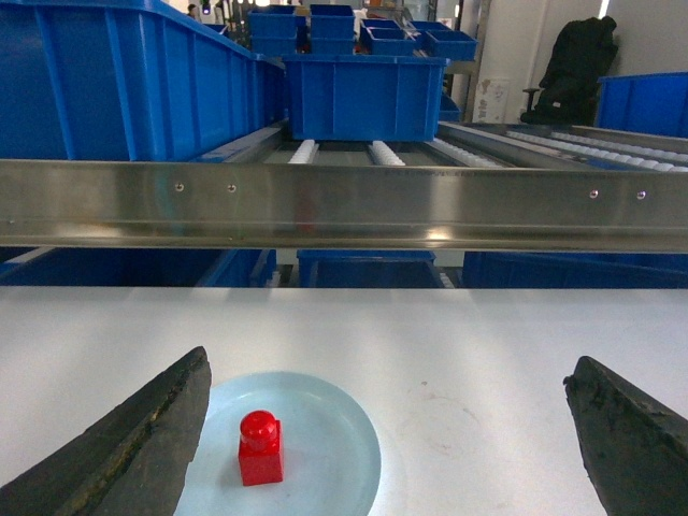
What's the minimum gripper opening that fits around the red block?
[A] 50 millimetres [B] 20 millimetres [C] 31 millimetres [D] 80 millimetres

C

